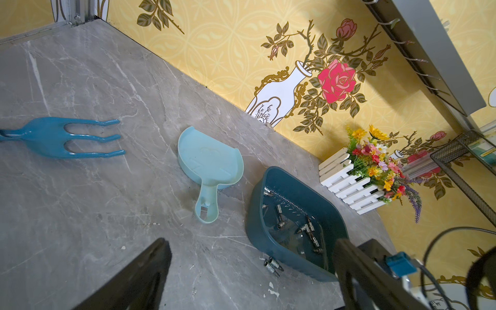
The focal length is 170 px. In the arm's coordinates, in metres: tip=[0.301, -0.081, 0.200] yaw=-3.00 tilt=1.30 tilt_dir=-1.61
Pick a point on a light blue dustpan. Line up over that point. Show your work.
Light blue dustpan: pixel (210, 162)
Spot straight below the gripper: (160, 295)
Offset right in the picture ≈ 0.031 m
Offset up in the picture ≈ 0.216 m
Picture right, in the arm's axes = (cos(yaw), sin(yaw)) = (cos(-3.00), sin(-3.00)) = (-0.990, -0.141)
Picture up, in the arm's axes = (-sin(yaw), cos(yaw)) = (0.141, -0.990)
Move = offset right * picture right + offset up * picture up = 0.031 * (-0.990, -0.141) + 0.216 * (0.141, -0.990) = (0.000, -0.218) m
Goal = tip + move = (0.301, -0.081) + (0.000, -0.218) = (0.301, -0.299) m
Distance to move = sqrt(0.000^2 + (-0.218)^2) = 0.218 m
Lined up before moving (within 0.02 m)? 0.218 >= 0.02, so no
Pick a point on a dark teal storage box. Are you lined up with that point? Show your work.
Dark teal storage box: pixel (278, 180)
Spot straight below the gripper: (160, 295)
Offset right in the picture ≈ 0.186 m
Offset up in the picture ≈ 0.210 m
Picture right, in the arm's axes = (cos(yaw), sin(yaw)) = (cos(-3.00), sin(-3.00)) = (-0.990, -0.141)
Picture up, in the arm's axes = (-sin(yaw), cos(yaw)) = (0.141, -0.990)
Move = offset right * picture right + offset up * picture up = 0.186 * (-0.990, -0.141) + 0.210 * (0.141, -0.990) = (-0.155, -0.234) m
Goal = tip + move = (0.301, -0.081) + (-0.155, -0.234) = (0.146, -0.315) m
Distance to move = sqrt((-0.155)^2 + (-0.234)^2) = 0.281 m
Lined up (within 0.02 m)? 0.281 >= 0.02, so no
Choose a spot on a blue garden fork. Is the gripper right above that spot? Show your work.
Blue garden fork: pixel (44, 134)
Spot straight below the gripper: (160, 295)
Offset right in the picture ≈ -0.199 m
Offset up in the picture ≈ 0.142 m
Picture right, in the arm's axes = (cos(yaw), sin(yaw)) = (cos(-3.00), sin(-3.00)) = (-0.990, -0.141)
Picture up, in the arm's axes = (-sin(yaw), cos(yaw)) = (0.141, -0.990)
Move = offset right * picture right + offset up * picture up = -0.199 * (-0.990, -0.141) + 0.142 * (0.141, -0.990) = (0.217, -0.113) m
Goal = tip + move = (0.301, -0.081) + (0.217, -0.113) = (0.518, -0.194) m
Distance to move = sqrt(0.217^2 + (-0.113)^2) = 0.245 m
Lined up (within 0.02 m)? 0.245 >= 0.02, so no
